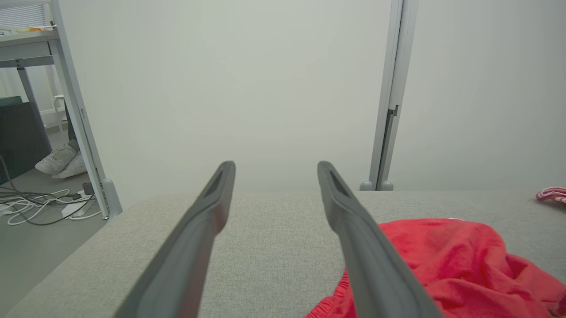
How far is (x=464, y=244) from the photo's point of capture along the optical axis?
208 mm

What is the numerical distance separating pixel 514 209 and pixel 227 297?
19.99 inches

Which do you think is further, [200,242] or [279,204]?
[279,204]

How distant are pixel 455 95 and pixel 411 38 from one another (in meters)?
0.221

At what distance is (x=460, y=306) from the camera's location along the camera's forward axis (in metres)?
0.161

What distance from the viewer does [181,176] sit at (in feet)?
2.576

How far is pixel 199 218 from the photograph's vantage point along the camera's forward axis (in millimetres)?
71

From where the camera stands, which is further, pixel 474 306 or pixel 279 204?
pixel 279 204

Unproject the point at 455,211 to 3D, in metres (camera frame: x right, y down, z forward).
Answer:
(0.303, 0.101, 0.372)

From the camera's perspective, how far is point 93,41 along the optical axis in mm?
630

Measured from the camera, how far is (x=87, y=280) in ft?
0.875

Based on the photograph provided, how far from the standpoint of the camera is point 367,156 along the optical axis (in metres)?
0.715

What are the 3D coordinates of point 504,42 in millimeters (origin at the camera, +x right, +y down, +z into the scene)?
(618, -313, 565)

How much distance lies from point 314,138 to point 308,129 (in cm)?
3.5

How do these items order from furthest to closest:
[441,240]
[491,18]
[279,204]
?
[491,18]
[279,204]
[441,240]

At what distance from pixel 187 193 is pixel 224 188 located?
0.470m

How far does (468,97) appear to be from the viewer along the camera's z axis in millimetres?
627

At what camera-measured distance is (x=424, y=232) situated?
0.279 meters

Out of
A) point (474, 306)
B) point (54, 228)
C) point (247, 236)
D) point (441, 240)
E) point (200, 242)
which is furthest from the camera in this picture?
point (54, 228)

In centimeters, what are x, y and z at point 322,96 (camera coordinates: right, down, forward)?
(12.1, -17.5, 65.5)

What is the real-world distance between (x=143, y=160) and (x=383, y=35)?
2.867 feet

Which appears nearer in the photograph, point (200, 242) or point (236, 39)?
point (200, 242)

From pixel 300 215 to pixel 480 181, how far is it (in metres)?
0.733
